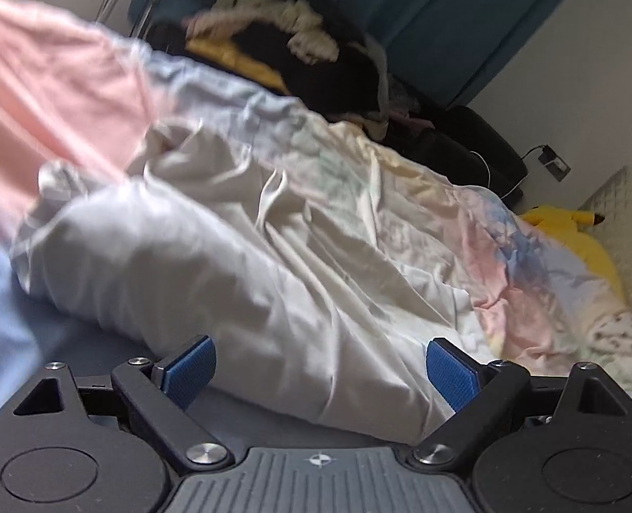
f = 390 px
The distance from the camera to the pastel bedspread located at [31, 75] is 25.9 centimeters.
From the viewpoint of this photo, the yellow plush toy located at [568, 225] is 100.5 centimeters away.
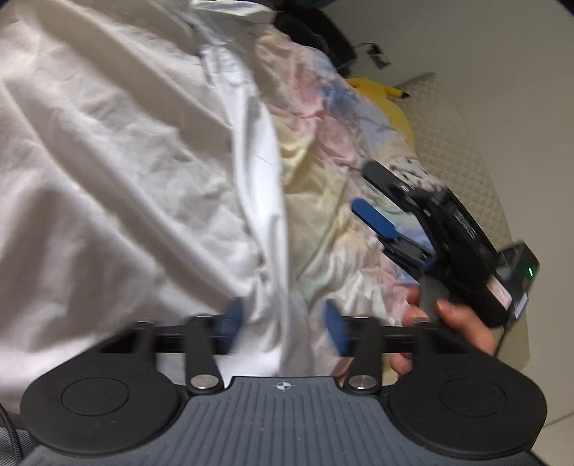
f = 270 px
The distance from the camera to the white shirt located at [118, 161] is 13.3 centimeters.
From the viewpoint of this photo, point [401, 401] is 5.0 centimeters away.
